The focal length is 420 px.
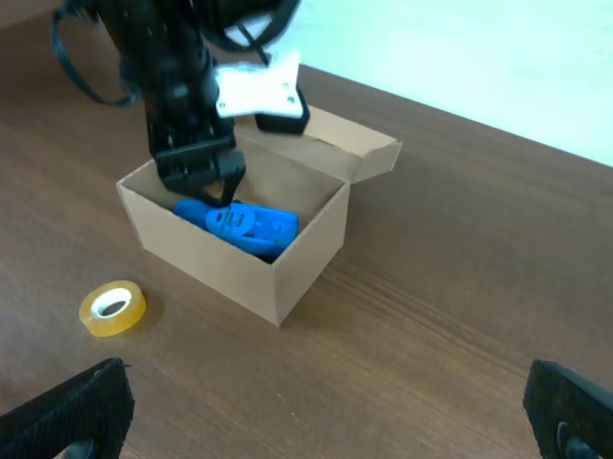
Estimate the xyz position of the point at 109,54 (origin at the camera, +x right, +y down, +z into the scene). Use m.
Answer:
(-0.378, -0.339, 0.817)

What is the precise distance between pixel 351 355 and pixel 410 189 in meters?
0.264

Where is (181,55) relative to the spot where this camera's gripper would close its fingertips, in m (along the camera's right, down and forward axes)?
(-0.090, -0.154, 0.192)

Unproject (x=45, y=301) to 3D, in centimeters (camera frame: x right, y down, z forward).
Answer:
(-27.0, 7.5, 44.6)

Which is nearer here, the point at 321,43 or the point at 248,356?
the point at 248,356

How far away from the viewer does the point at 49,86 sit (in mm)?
733

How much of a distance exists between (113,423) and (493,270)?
466 millimetres

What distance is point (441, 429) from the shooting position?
35.8 cm

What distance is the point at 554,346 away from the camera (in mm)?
411

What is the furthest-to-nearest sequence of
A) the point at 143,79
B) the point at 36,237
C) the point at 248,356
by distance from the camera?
the point at 36,237 > the point at 248,356 > the point at 143,79

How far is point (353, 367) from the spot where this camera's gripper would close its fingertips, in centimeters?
32.0

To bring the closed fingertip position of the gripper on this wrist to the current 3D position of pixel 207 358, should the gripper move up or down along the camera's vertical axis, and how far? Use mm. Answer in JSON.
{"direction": "down", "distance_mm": 90}

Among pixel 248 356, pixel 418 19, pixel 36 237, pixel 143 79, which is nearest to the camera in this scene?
pixel 143 79

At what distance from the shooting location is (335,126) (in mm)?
560

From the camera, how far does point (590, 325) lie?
42.7 centimetres

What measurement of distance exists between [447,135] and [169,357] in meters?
0.520

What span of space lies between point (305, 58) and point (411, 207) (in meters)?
0.419

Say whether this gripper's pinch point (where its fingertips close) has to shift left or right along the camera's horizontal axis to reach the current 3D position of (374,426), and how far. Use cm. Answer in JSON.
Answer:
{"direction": "right", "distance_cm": 5.5}

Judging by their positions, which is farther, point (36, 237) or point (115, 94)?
point (115, 94)

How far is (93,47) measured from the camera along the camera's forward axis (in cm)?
83.2

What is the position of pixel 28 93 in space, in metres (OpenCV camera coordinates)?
(-0.462, -0.228, 0.716)

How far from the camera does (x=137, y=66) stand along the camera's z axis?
28.7cm

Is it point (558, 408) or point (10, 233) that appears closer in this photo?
point (558, 408)

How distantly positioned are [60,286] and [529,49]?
0.680 metres

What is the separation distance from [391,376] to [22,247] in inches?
17.19

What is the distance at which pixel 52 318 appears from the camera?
1.420 feet

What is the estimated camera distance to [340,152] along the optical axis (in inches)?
21.36
